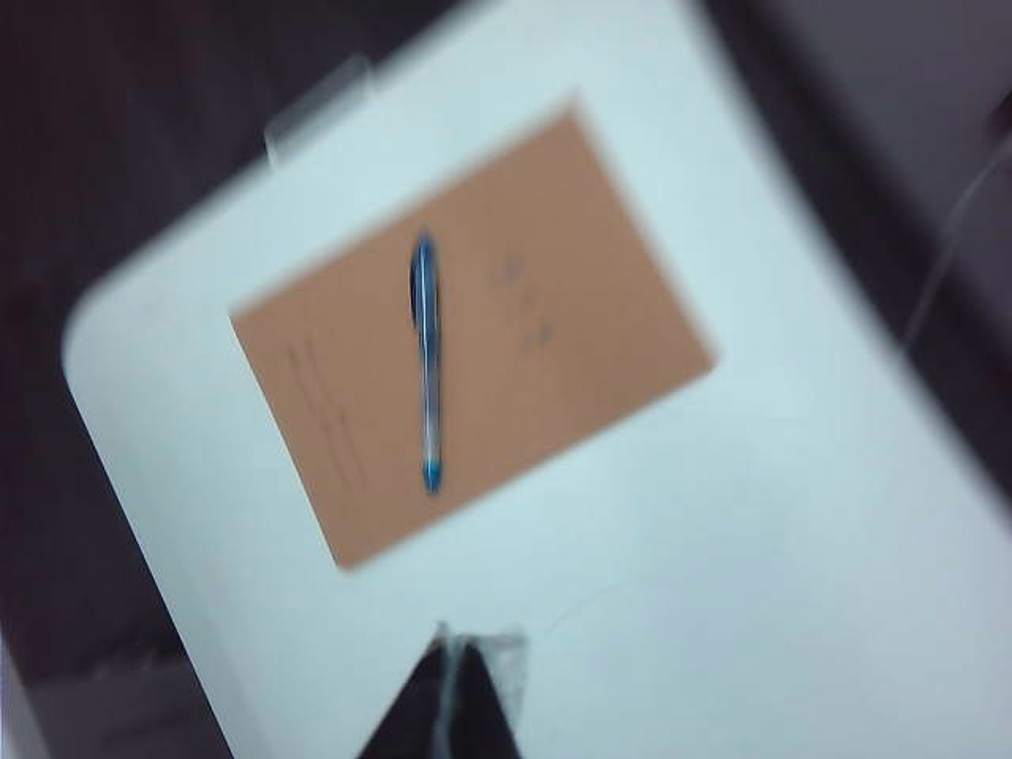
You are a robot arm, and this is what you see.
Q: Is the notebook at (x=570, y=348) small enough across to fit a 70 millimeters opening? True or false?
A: false
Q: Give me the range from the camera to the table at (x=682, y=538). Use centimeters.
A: 40.0 centimeters
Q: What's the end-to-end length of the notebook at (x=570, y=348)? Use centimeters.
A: 24.8 centimeters
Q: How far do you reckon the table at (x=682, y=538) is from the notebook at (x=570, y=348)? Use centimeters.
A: 12.4 centimeters
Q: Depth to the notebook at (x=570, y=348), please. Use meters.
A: 0.420 meters
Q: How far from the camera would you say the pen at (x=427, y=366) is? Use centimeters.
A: 42.8 centimeters
